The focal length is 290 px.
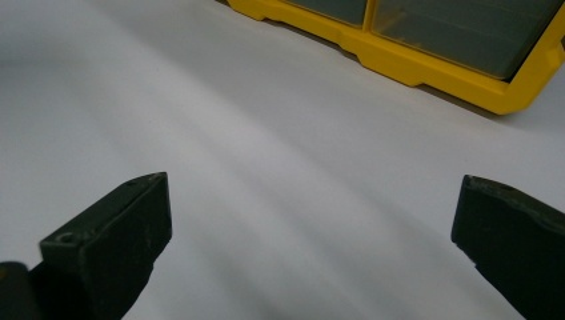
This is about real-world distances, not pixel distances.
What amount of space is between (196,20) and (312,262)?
1.015 feet

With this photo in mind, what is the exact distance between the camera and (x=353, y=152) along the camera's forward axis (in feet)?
0.64

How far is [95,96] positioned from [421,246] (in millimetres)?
272

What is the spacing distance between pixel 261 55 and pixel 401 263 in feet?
0.72

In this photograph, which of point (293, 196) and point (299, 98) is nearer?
point (293, 196)

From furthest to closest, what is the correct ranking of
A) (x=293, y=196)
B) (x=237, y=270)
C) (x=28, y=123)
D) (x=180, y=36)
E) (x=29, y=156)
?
(x=180, y=36)
(x=28, y=123)
(x=29, y=156)
(x=293, y=196)
(x=237, y=270)

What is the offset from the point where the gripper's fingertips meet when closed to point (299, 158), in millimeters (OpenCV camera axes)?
(2, -8, 81)

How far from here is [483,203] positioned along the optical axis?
0.257 ft

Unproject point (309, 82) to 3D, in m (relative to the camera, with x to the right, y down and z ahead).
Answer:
(0.024, -0.067, 0.249)

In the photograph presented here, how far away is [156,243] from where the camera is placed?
81mm

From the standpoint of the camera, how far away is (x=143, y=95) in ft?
0.81

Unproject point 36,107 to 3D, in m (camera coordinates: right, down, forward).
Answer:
(-0.207, -0.044, 0.242)

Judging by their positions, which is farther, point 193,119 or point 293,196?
point 193,119

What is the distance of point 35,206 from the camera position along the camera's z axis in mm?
176

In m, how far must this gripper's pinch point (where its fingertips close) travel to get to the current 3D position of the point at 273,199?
0.06

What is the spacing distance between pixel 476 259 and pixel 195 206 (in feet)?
0.46

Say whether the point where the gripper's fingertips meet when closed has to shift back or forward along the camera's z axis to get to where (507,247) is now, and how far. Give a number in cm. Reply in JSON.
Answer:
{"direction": "back", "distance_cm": 4.0}

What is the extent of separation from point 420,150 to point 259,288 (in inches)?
5.38

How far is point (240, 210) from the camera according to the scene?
0.17 meters

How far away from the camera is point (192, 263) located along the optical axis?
14.9 centimetres

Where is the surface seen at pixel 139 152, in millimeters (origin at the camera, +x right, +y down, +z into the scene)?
(-100, -5, 202)

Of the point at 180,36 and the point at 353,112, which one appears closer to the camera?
the point at 353,112

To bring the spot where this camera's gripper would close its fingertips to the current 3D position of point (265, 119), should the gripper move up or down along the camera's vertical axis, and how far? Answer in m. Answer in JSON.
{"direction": "up", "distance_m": 0.037}

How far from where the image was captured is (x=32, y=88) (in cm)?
25.9

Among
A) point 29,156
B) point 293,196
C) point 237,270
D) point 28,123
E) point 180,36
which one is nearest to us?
point 237,270

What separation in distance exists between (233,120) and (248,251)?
4.13 inches

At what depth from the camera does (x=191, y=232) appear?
0.16m
